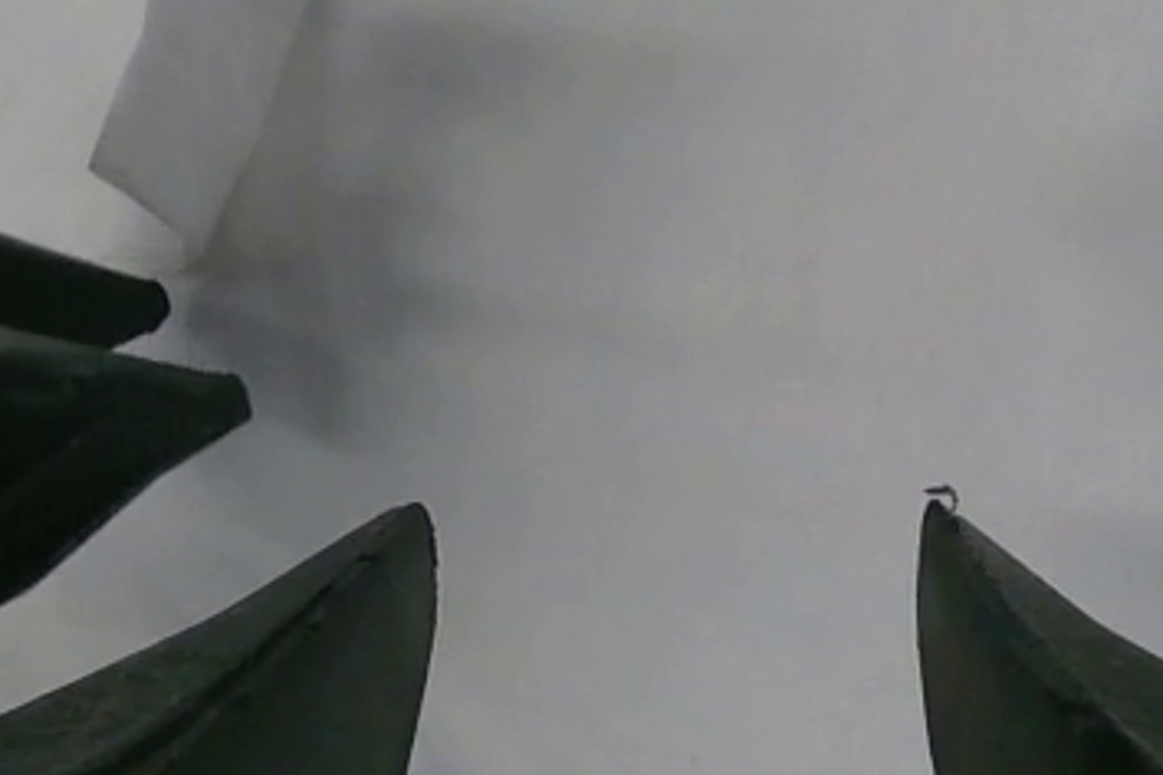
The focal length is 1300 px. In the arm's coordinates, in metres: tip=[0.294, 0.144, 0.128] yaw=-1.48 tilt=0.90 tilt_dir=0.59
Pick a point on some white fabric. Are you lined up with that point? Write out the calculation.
White fabric: at (1125, 73)
Going straight down, the gripper lands at: (1007, 415)
Gap right in the picture: about 0.020 m
Gap up in the picture: about 0.062 m
Picture right, in the arm's axes = (cos(yaw), sin(yaw)) = (cos(-1.48), sin(-1.48)) = (0.091, -0.996)
Picture up, in the arm's axes = (-sin(yaw), cos(yaw)) = (0.996, 0.091)
Move = gap right * picture right + gap up * picture up = 0.020 * (0.091, -0.996) + 0.062 * (0.996, 0.091) = (0.064, -0.014) m
New position = tip + move = (0.294, 0.144) + (0.064, -0.014) = (0.358, 0.130) m
Distance to move = sqrt(0.064^2 + (-0.014)^2) = 0.066 m
Lined up (within 0.02 m)? 0.066 >= 0.02, so no
